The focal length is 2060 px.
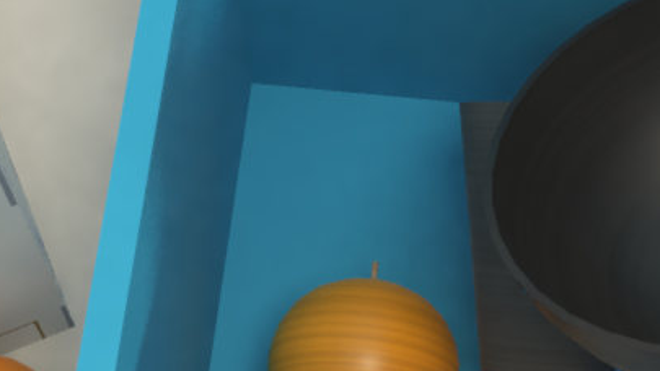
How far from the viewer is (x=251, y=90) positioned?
0.899m

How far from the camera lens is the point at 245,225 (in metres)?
0.875

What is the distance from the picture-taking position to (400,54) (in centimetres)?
85.5

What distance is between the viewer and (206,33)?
0.747 m

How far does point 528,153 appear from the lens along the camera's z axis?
2.404 feet

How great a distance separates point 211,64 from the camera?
76.7 centimetres

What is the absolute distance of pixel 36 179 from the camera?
0.890 m
